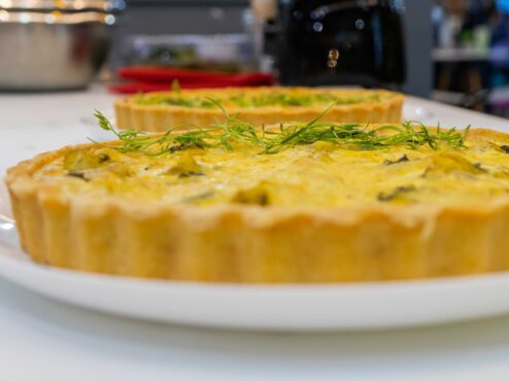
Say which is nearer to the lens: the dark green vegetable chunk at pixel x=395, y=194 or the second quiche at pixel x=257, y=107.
the dark green vegetable chunk

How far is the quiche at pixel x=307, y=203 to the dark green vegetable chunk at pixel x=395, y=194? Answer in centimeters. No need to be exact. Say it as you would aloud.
four centimetres

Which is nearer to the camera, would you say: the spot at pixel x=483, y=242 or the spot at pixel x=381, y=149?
the spot at pixel x=483, y=242

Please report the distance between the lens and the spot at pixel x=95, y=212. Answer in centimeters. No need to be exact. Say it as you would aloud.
forty-eight centimetres

